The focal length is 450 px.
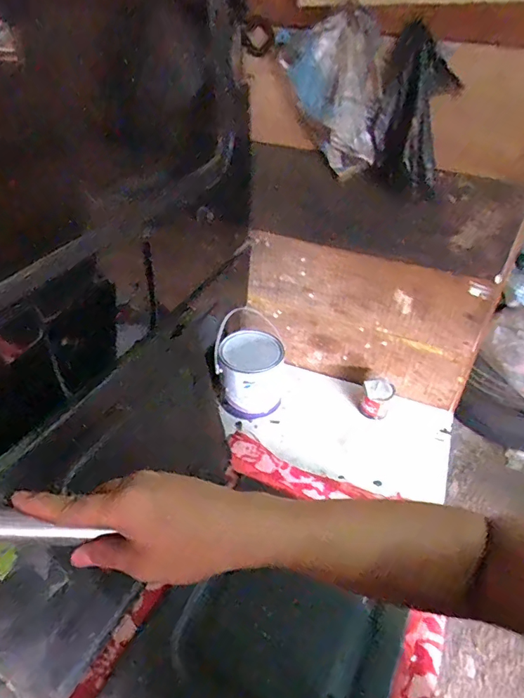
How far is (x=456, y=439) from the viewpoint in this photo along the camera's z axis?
173.5cm

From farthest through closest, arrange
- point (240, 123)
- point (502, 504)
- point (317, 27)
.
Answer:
point (502, 504) > point (240, 123) > point (317, 27)

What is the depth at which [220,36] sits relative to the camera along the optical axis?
701mm

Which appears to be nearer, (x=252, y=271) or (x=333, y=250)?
(x=333, y=250)

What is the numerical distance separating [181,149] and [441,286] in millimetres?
579

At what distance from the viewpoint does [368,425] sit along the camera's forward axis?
3.342ft

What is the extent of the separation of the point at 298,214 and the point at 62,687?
2.904 feet

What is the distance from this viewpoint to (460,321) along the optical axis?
0.907m

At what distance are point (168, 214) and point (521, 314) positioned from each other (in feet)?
3.907

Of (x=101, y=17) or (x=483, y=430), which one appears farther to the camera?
(x=483, y=430)

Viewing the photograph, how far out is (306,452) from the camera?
0.937 meters

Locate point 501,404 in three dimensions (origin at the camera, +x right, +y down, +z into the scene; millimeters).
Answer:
(873, 201, 1642)

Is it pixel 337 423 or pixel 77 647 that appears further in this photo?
pixel 337 423

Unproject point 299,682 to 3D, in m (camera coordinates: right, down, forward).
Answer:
(0.052, 0.464, 0.625)

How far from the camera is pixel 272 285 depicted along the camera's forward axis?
3.447 feet

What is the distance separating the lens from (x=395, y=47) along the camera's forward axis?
65.6 cm

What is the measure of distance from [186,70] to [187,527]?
0.778m

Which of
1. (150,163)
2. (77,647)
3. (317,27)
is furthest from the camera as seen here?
(150,163)

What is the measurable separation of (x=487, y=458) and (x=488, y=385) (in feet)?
1.049

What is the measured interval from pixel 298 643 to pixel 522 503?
1.422 m

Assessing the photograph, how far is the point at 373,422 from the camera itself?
1023 mm

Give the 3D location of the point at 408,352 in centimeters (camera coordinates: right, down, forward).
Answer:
(32.9, 0.9, 101.1)

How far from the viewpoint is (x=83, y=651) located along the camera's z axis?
0.600 meters
